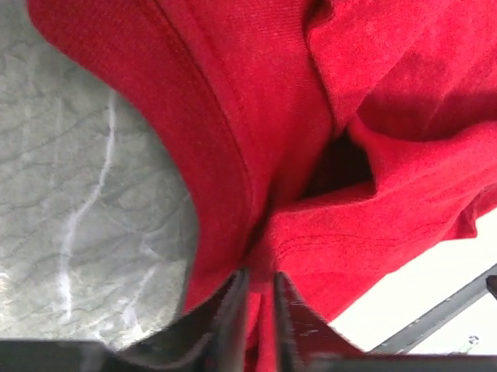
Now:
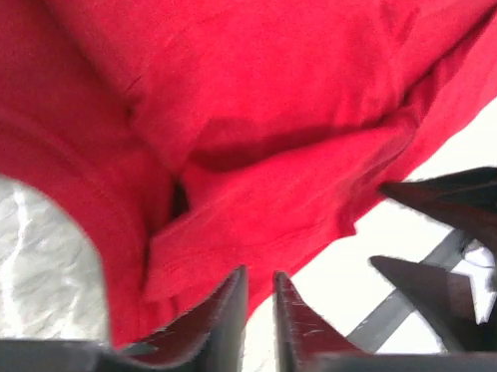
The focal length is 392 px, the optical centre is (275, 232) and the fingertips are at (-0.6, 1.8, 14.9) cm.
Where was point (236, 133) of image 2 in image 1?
[420, 79]
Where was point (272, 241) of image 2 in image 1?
[404, 235]
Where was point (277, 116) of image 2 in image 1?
[471, 67]
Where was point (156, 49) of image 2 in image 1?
out of view
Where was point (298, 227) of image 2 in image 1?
[430, 223]
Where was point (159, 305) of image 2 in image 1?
[256, 292]
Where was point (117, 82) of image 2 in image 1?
out of view
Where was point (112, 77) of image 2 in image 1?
out of view
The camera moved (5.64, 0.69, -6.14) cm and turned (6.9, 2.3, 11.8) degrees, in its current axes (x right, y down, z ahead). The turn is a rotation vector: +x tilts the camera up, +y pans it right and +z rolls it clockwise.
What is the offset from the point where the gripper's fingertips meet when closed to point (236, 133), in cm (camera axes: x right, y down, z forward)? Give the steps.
Same point in image 1: (420, 79)
Lens distortion: small
Without the rotation = (420, 79) rotated by (-6.9, -2.3, -11.8) degrees = (369, 109)
Parallax in x = 369 - 236 = 133 px
Pixels from centre = 369 - 275 = 94 px
Depth = (focal length × move right - pixels from centre × move ahead) / parallax = (392 × 5.64 - 94 × (-6.14)) / 133 = (2210.88 - (-577.16)) / 133 = 2788.04 / 133 = 21.0 cm
Right of the camera = (x - centre x) × depth / focal length = (236 - 275) × 21.0 / 392 = -2.1 cm
Down from the camera = (y - centre y) × depth / focal length = (133 - 232) × 21.0 / 392 = -5.3 cm
Offset = (right, down, depth) - fingertips = (-2.1, -5.3, 21.0) - (-0.6, 1.8, 14.9) = (-1.5, -7.1, 6.1) cm
Would closing now pinch that exact spot? no
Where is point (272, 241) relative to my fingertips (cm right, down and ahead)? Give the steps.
Same point in image 1: (404, 235)
Lens distortion: small
Without the rotation = (404, 235) rotated by (-6.9, -2.3, -11.8) degrees = (390, 257)
Parallax in x = 390 - 272 = 118 px
Pixels from centre = 390 - 275 = 115 px
Depth = (focal length × move right - pixels from centre × move ahead) / parallax = (392 × 5.64 - 115 × (-6.14)) / 118 = (2210.88 - (-706.1)) / 118 = 2916.98 / 118 = 24.7 cm
Right of the camera = (x - centre x) × depth / focal length = (272 - 275) × 24.7 / 392 = -0.2 cm
Down from the camera = (y - centre y) × depth / focal length = (241 - 232) × 24.7 / 392 = 0.6 cm
Offset = (right, down, depth) - fingertips = (-0.2, 0.6, 24.7) - (-0.6, 1.8, 14.9) = (0.4, -1.2, 9.8) cm
Would closing now pinch that exact spot? no
